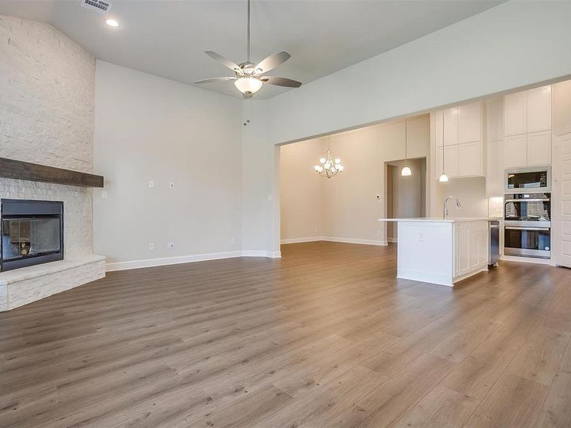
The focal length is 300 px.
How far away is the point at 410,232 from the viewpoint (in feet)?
16.1

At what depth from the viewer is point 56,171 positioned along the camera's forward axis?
401 centimetres

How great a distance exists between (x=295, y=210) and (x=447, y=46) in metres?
6.71

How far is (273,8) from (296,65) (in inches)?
64.2

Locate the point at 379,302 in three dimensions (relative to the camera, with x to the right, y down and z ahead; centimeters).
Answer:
(112, 105, 361)

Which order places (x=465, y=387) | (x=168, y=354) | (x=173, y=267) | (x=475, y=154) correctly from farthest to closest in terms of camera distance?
(x=475, y=154) → (x=173, y=267) → (x=168, y=354) → (x=465, y=387)

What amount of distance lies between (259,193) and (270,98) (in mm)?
2277

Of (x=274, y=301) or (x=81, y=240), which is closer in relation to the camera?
(x=274, y=301)

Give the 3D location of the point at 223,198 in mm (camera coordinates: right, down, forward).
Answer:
(-1442, -353, 6870)

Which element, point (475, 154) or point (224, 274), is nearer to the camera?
point (224, 274)

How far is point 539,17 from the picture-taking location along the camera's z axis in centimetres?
356

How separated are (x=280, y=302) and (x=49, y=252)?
135 inches

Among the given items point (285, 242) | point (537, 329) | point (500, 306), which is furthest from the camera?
point (285, 242)

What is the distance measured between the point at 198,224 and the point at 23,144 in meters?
3.23

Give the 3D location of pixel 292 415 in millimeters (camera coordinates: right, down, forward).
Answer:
(38, 1066, 1588)

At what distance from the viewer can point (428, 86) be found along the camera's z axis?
4488mm

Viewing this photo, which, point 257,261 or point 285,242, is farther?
point 285,242

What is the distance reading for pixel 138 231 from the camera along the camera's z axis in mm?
5596

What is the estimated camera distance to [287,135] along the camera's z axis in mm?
6753

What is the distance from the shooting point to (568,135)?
5.62 meters

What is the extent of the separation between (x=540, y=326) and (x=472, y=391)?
166 cm

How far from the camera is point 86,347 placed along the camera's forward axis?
2.37m

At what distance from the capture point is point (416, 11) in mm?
3939
